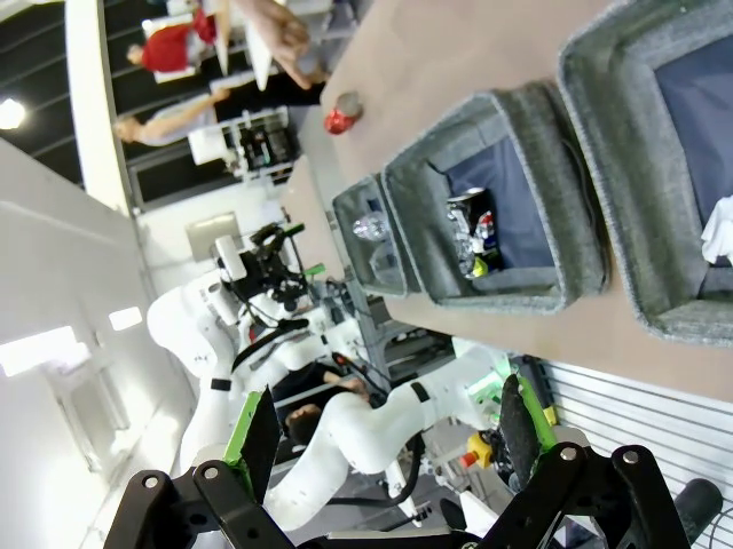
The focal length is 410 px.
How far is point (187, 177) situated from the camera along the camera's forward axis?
565.3 cm

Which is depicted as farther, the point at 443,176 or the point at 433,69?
the point at 443,176

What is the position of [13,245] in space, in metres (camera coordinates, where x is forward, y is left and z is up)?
(2.042, 2.298, 0.263)

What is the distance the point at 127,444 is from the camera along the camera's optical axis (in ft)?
9.275

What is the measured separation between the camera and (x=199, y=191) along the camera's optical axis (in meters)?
5.718

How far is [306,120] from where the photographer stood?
13.445 ft

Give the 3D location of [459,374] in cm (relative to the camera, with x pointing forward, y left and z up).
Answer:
(91.6, -21.5, -20.1)

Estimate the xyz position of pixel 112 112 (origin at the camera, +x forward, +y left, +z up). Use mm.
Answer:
(4624, 3400, 2340)

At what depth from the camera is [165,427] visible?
391.7cm

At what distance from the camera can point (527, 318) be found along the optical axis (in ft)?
1.739

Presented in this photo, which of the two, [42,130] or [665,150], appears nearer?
[665,150]

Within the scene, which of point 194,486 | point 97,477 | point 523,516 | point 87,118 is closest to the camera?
point 523,516

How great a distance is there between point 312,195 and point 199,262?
445.2cm

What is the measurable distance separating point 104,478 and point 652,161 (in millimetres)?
3046

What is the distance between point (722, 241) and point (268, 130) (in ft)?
16.804

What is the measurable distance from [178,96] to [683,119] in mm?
6225

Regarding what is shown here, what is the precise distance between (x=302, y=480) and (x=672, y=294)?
2.487ft

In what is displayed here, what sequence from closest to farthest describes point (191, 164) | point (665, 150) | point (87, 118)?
point (665, 150) → point (87, 118) → point (191, 164)

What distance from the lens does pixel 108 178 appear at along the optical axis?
4926 millimetres

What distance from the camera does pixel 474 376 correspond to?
2.968ft

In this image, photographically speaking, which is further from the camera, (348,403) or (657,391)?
(348,403)

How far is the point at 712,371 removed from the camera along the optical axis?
271 millimetres

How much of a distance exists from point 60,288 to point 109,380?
0.875m
